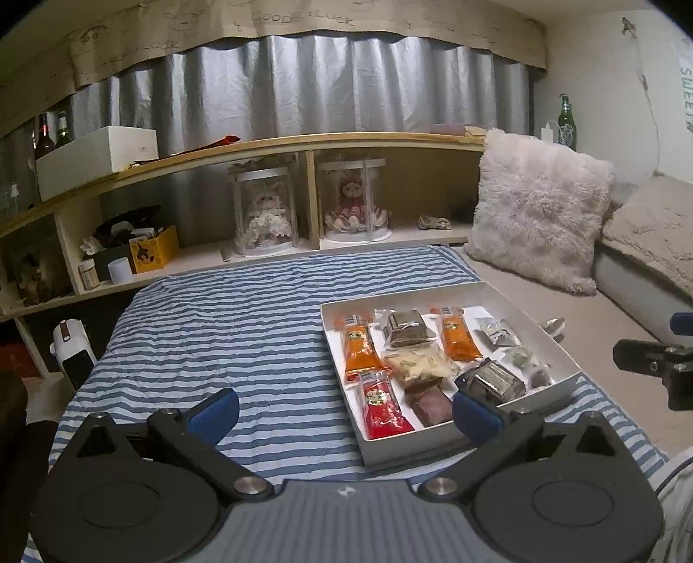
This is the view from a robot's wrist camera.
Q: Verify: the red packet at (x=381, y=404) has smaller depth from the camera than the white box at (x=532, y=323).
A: yes
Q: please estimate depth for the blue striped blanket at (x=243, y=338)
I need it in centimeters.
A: 51.6 cm
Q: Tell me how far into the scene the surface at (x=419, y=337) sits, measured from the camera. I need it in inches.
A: 19.1 in
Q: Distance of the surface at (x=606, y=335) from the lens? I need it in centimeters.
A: 51.1 cm
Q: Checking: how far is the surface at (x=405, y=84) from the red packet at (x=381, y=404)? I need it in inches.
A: 41.6 in
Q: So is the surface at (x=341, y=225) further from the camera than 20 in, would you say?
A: yes
